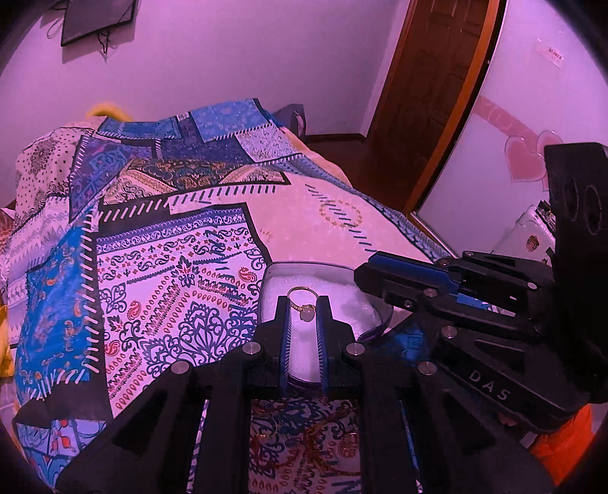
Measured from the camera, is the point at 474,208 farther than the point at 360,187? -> No
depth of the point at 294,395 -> 5.4 inches
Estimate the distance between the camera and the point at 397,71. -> 56.0 inches
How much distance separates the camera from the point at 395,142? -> 69.1 inches
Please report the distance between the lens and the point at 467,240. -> 38.7 inches
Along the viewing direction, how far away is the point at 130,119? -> 33.9 inches
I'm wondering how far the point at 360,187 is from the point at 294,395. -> 60.3 inches
